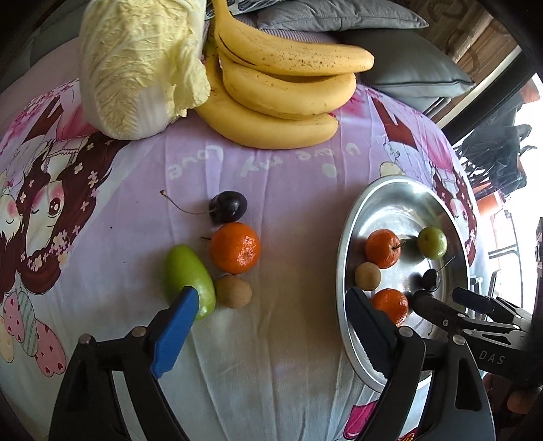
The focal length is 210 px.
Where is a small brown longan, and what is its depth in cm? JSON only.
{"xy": [234, 293], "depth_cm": 14.1}
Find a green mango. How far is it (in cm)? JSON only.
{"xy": [183, 268], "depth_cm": 12.6}
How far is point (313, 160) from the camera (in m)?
0.209
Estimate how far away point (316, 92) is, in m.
0.163
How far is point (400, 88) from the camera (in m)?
0.303
